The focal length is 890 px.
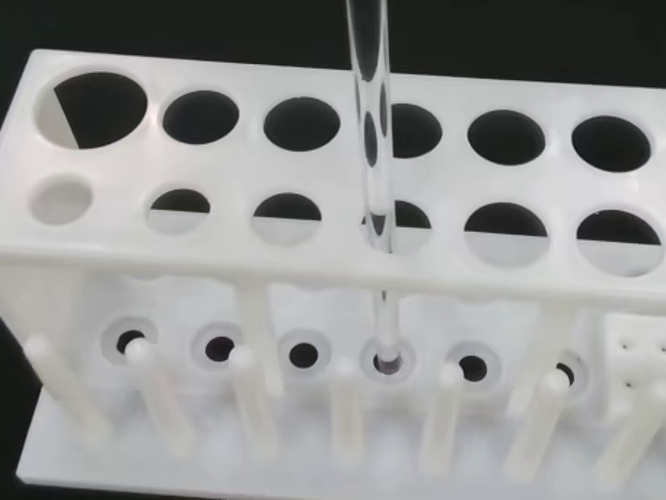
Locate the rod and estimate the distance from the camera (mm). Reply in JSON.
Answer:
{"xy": [367, 69], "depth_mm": 192}

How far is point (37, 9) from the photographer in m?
0.396

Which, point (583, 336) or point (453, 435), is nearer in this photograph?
point (453, 435)

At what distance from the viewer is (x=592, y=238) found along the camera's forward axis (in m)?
0.331

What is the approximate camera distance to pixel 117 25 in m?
0.390

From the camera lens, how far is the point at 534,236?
32.1 centimetres

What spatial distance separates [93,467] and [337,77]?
0.142 m

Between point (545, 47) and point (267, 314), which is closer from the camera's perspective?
point (267, 314)

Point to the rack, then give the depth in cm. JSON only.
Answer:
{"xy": [369, 254], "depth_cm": 22.2}

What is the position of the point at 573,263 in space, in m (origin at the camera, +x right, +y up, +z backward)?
(0.059, -0.003, -0.219)

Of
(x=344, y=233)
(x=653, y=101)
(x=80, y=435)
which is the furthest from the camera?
(x=80, y=435)

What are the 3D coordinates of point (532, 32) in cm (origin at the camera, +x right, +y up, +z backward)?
(8.7, 9.4, -38.2)

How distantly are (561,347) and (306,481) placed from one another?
9.2 centimetres

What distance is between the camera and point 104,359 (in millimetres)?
301

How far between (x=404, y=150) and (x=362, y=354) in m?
0.080

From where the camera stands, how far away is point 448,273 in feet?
0.714

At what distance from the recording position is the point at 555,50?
0.377 m

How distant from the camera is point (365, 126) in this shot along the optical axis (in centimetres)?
20.6

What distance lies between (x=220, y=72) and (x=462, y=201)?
0.082 m
